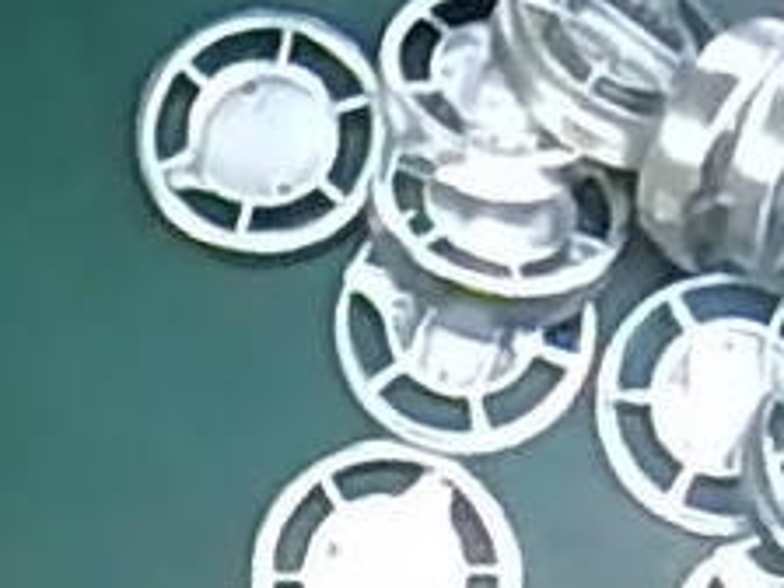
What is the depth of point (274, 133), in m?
0.343
